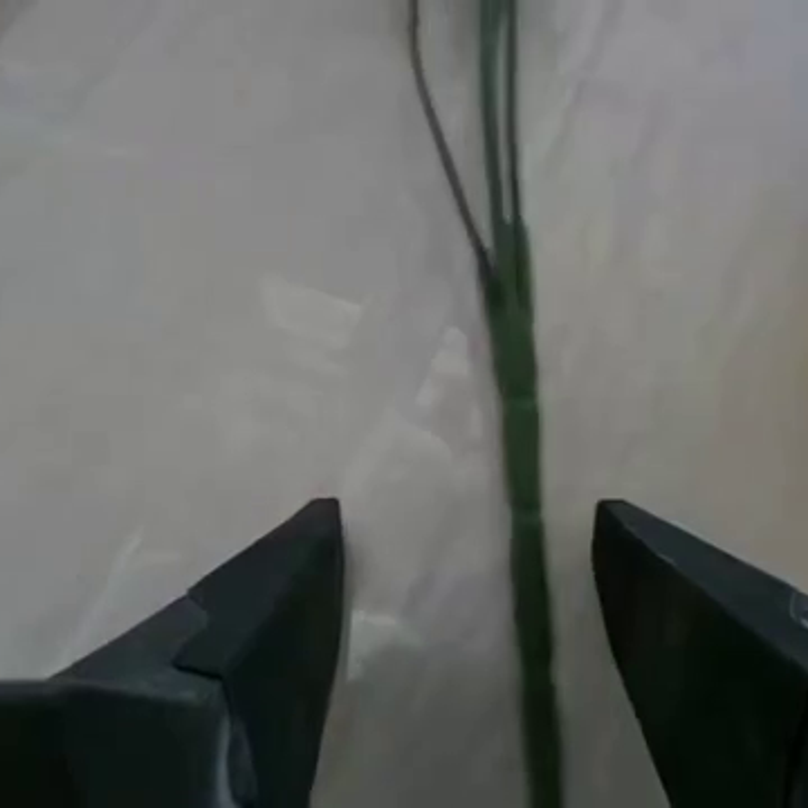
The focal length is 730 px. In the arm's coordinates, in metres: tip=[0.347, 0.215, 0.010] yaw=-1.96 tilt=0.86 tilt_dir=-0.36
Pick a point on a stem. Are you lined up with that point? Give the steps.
Stem: at (515, 405)
Spot straight below the gripper: (467, 548)
Gap right in the image ≈ 0.009 m
Gap up in the image ≈ 0.024 m
Image right, in the arm's axes = (cos(yaw), sin(yaw)) = (cos(-1.96), sin(-1.96)) = (-0.379, -0.925)
Image up, in the arm's axes = (-sin(yaw), cos(yaw)) = (0.925, -0.379)
Move = gap right · image right + gap up · image up = 0.009 · (-0.379, -0.925) + 0.024 · (0.925, -0.379) = (0.019, -0.017) m
Target = tip + move = (0.347, 0.215) + (0.019, -0.017) = (0.366, 0.198) m
Distance to move = √(0.019² + (-0.017)²) = 0.025 m
Lined up (within 0.02 m)? 0.025 ≥ 0.02, so no
